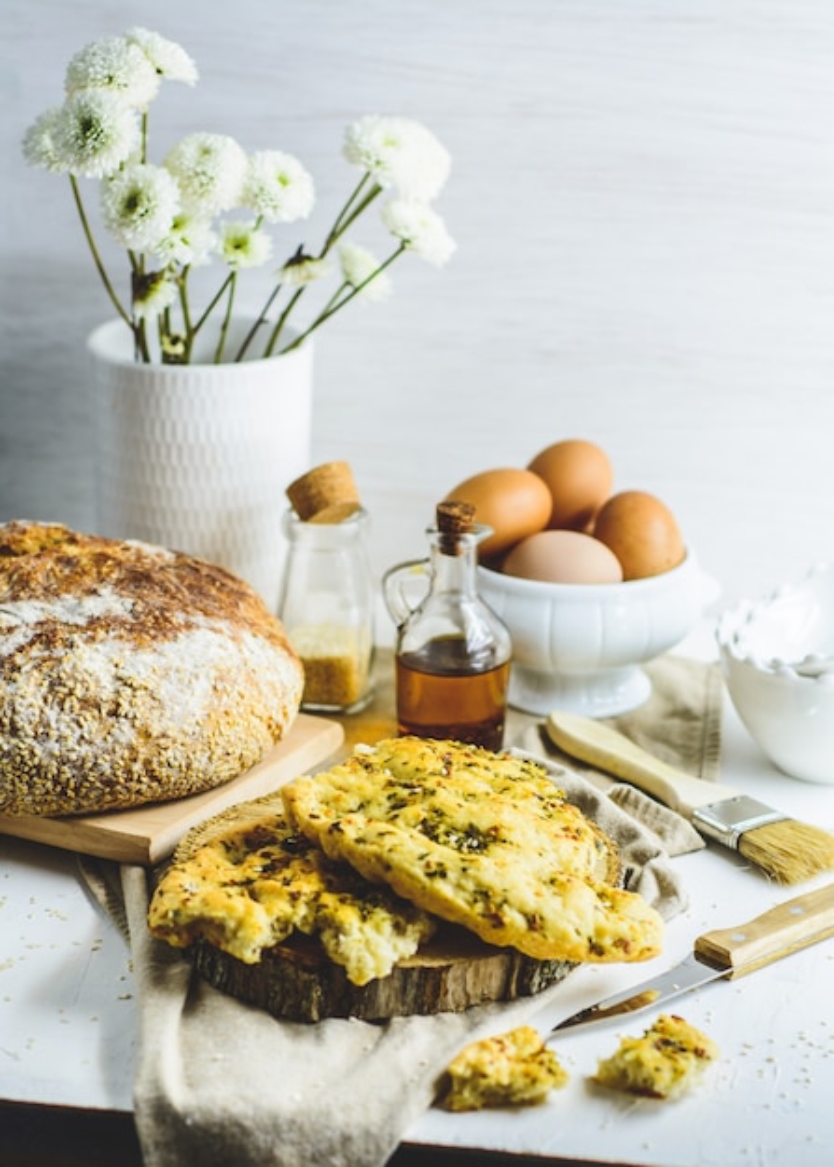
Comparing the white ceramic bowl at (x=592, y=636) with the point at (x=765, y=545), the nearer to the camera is the white ceramic bowl at (x=592, y=636).
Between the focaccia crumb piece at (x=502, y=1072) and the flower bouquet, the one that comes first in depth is the focaccia crumb piece.
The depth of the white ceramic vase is 1.39 meters.
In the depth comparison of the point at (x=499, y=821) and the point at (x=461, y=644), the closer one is the point at (x=499, y=821).
